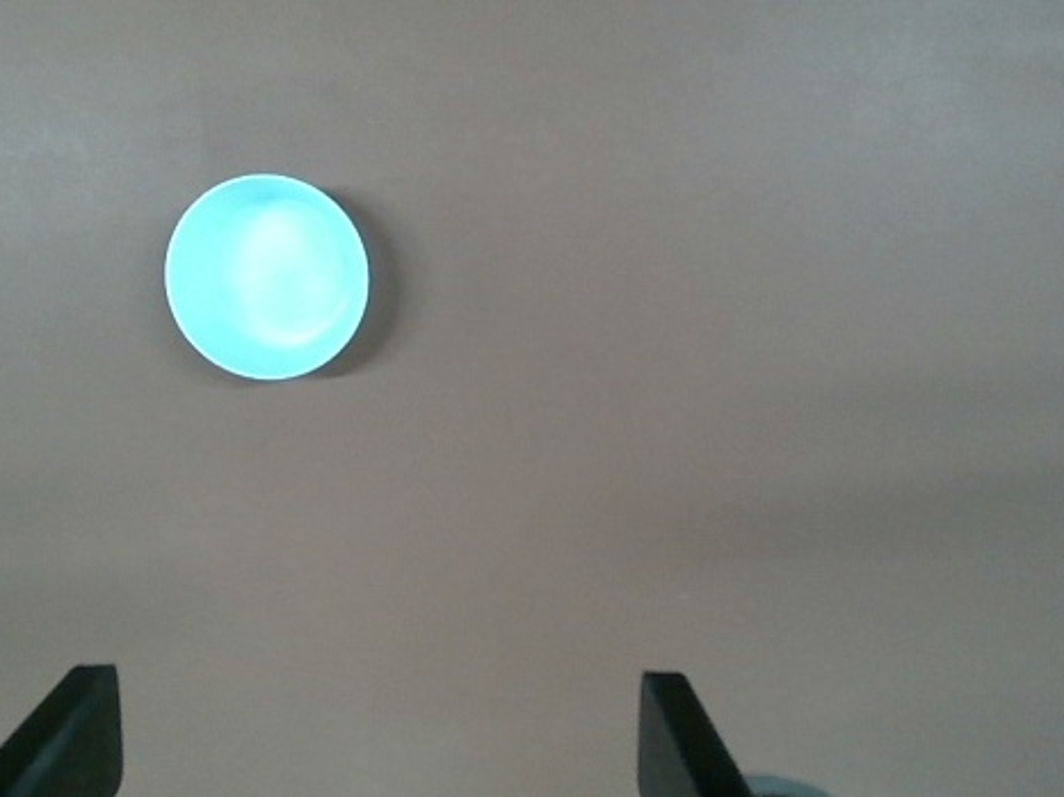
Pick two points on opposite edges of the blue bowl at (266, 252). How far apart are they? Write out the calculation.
Real size ~ 12.0 cm
Opposite edges: (195, 204), (338, 348)
Size in pixels = sqrt((338 - 195)**2 + (348 - 204)**2) = 203 px
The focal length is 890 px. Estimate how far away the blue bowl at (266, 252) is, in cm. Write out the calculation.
Depth = focal length * real size / size in pixels = 890 * 12.0 / 203 = 52.6 cm
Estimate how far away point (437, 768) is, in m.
0.612
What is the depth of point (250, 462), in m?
0.582
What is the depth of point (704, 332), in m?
0.554
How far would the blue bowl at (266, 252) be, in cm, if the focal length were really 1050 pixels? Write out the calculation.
Depth = focal length * real size / size in pixels = 1050 * 12.0 / 203 = 62.1 cm
